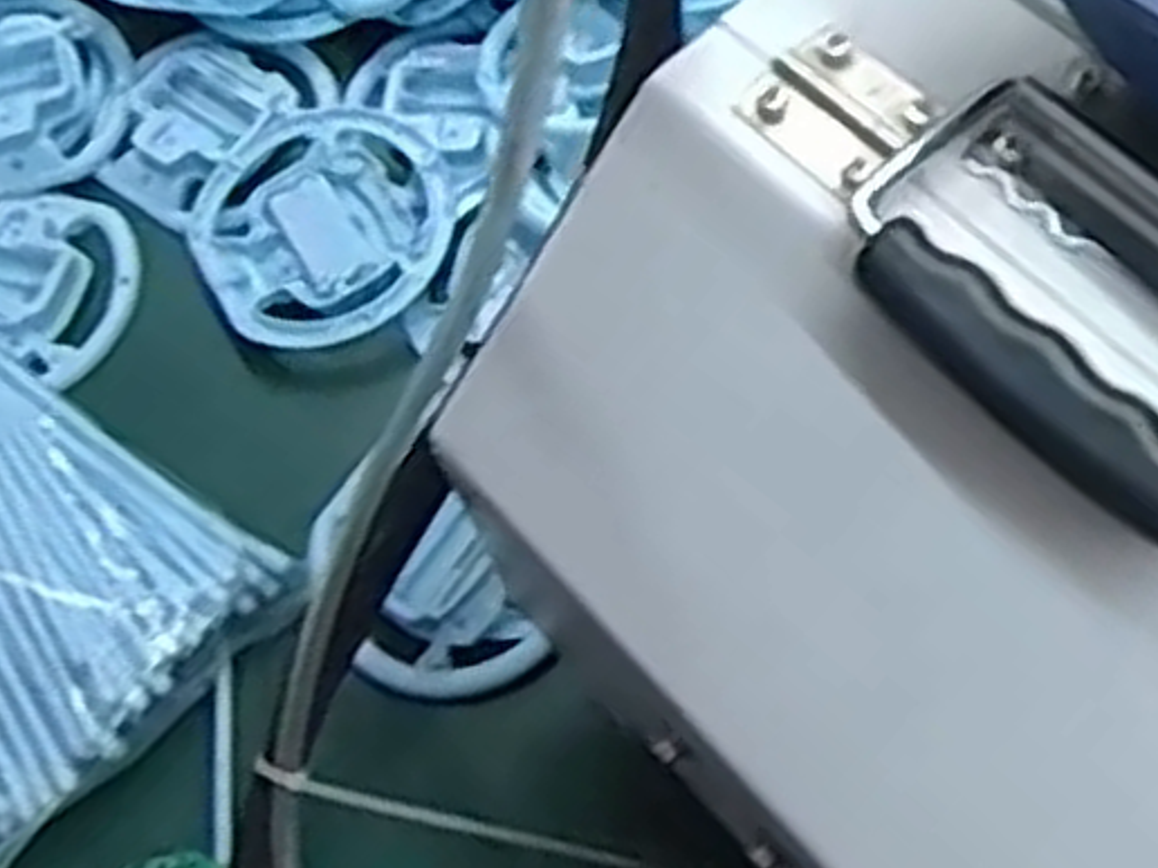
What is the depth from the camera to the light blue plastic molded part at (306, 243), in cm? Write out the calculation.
Opposite edges: (186, 228), (455, 228)
Actual span parallel to the image plane ≈ 10.7 cm
Span in pixels = 455 - 186 = 269 px
Focal length ≈ 1620 px
Distance = focal length * actual span / span in pixels = 1620 * 10.7 / 269 = 64.4 cm
